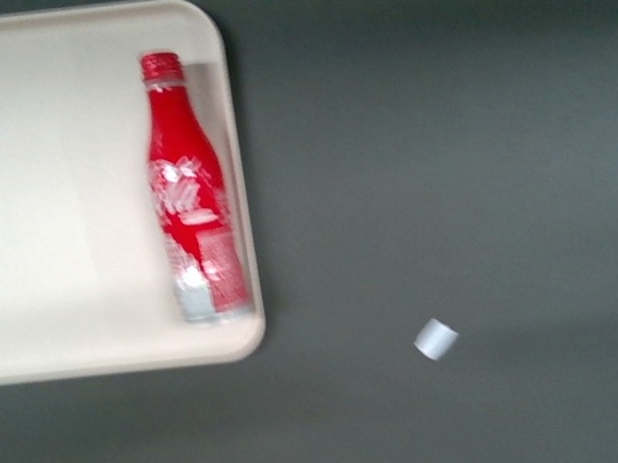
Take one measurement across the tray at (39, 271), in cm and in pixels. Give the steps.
True size: about 27.8 cm
Opposite edges: (53, 10), (89, 374)
Size in the image = sqrt((89 - 53)^2 + (374 - 10)^2) = 366 px
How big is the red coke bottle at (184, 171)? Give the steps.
True size: about 19.1 cm
Opposite edges: (156, 52), (219, 318)
Size in the image = sqrt((219 - 156)^2 + (318 - 52)^2) = 273 px
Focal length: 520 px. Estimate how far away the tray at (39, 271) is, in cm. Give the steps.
Distance = focal length * true size / size in the image = 520 * 27.8 / 366 = 39.5 cm
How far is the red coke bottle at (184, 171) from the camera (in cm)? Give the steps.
Distance = focal length * true size / size in the image = 520 * 19.1 / 273 = 36.4 cm
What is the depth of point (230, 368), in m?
0.432
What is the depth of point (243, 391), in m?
0.437
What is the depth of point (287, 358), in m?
0.430
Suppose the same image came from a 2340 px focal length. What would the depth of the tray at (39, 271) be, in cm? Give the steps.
Distance = focal length * true size / size in the image = 2340 * 27.8 / 366 = 177.7 cm
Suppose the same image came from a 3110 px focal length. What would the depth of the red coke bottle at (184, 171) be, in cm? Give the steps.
Distance = focal length * true size / size in the image = 3110 * 19.1 / 273 = 217.6 cm
